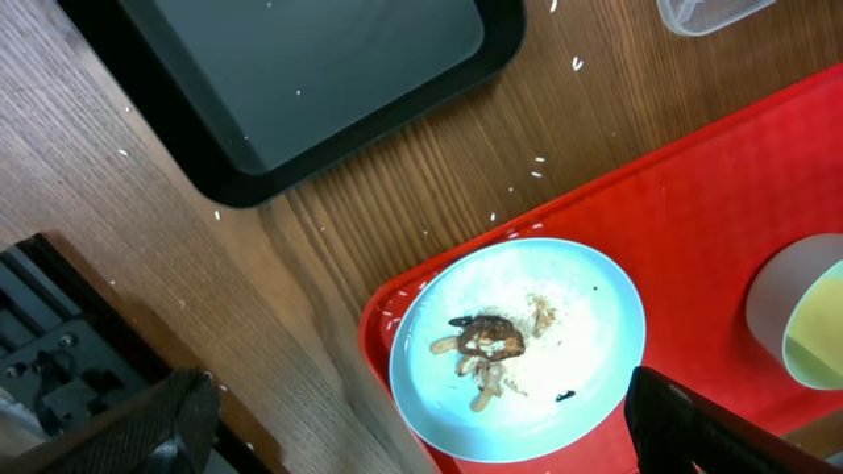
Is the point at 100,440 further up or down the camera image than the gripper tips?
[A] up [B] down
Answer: [B]
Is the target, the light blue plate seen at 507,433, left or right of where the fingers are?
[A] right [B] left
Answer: [A]
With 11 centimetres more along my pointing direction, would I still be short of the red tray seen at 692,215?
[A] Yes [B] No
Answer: [A]
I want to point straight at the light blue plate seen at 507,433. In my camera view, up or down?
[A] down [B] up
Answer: [A]
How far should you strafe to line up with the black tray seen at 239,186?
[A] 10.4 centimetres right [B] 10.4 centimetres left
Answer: [B]
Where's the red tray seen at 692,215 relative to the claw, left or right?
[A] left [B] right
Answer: [B]
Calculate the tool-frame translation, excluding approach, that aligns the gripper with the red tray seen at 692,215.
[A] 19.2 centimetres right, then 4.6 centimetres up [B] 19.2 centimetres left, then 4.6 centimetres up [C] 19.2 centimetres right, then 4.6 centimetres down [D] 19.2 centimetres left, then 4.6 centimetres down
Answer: [C]
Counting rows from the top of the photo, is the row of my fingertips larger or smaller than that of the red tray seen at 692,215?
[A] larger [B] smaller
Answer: [A]
